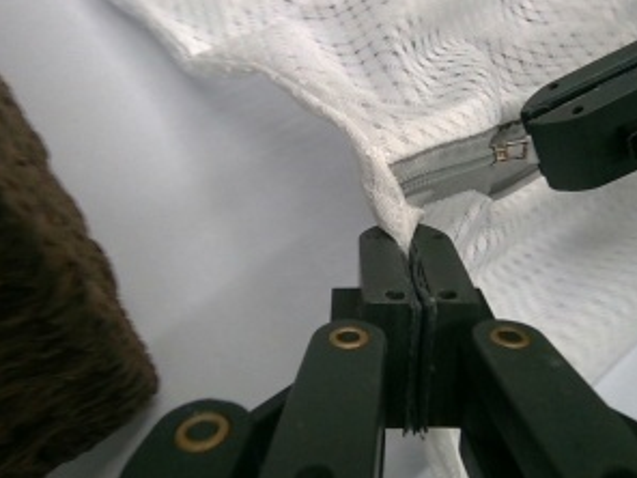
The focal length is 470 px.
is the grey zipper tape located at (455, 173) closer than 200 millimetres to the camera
Yep
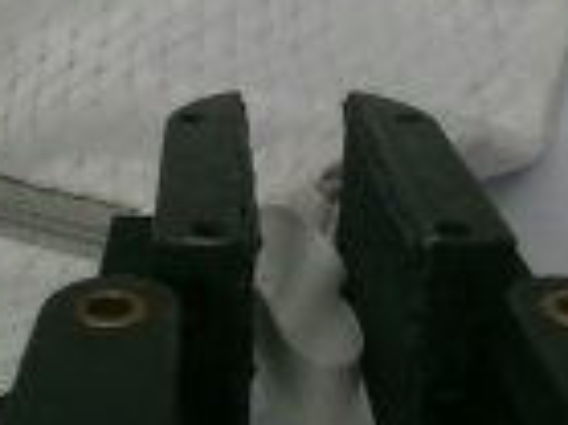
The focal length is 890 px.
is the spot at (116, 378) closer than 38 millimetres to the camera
Nope
